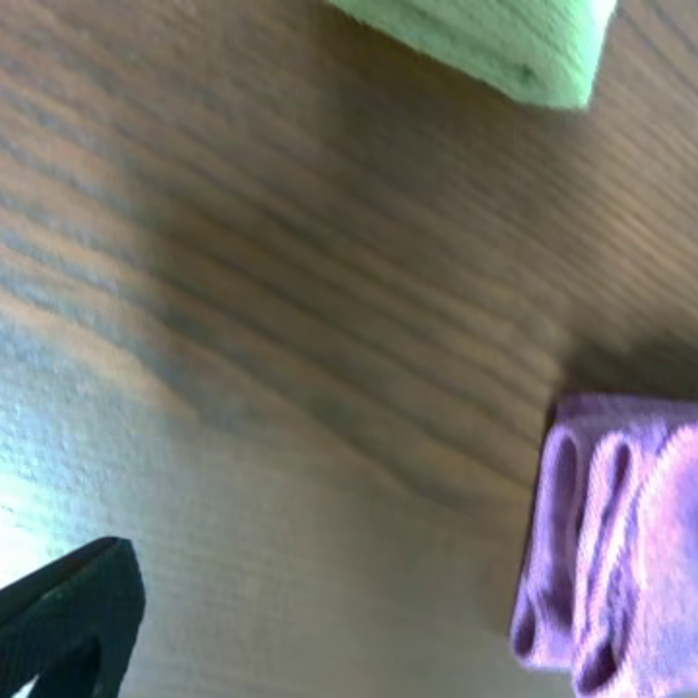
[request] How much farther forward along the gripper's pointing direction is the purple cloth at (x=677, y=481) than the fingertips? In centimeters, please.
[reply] Around 9.7 cm.
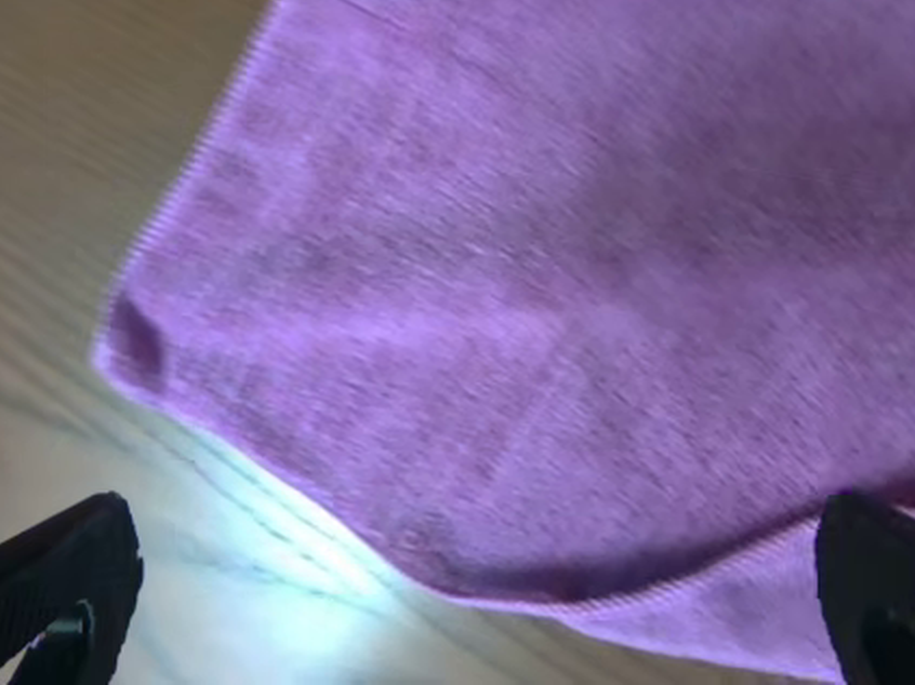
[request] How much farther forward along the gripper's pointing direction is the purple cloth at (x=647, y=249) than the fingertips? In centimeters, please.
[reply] Around 11.5 cm.
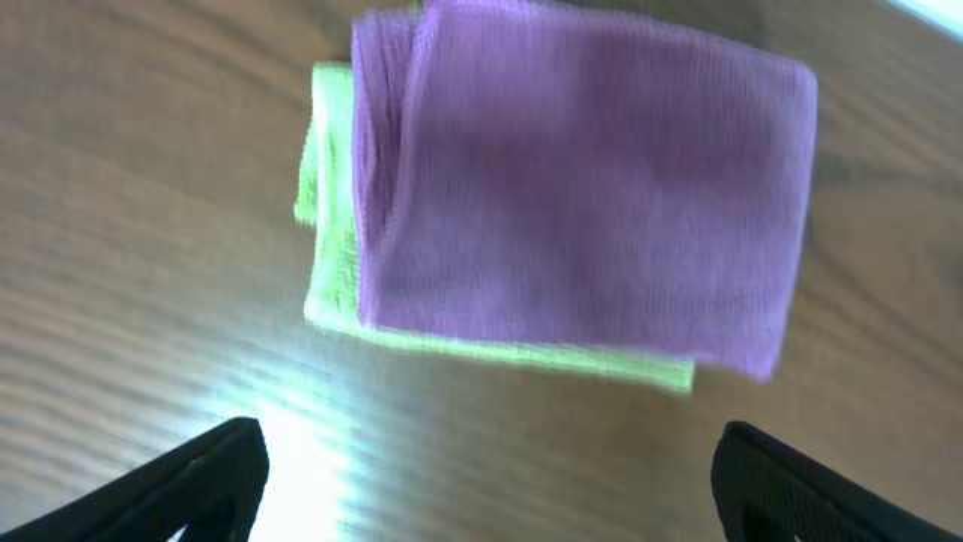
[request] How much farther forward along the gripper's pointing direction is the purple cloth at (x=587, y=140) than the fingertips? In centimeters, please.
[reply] Around 8.6 cm.
